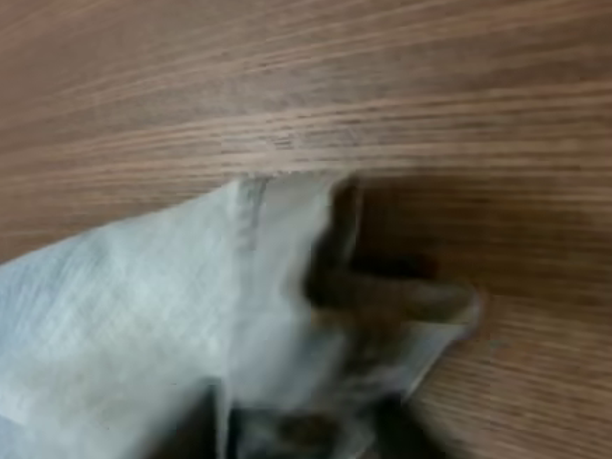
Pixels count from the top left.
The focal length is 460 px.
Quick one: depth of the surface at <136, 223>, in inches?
The camera is 7.4 inches from the surface at <136, 223>.

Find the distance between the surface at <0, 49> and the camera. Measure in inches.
9.5 inches, roughly.

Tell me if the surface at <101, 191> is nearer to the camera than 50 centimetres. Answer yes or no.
Yes

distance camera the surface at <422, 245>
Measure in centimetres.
Roughly 12.3 centimetres from the viewpoint.

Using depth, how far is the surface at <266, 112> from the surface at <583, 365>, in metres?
Somewhere around 0.112 metres.

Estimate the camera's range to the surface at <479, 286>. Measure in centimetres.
That's 11.6 centimetres.

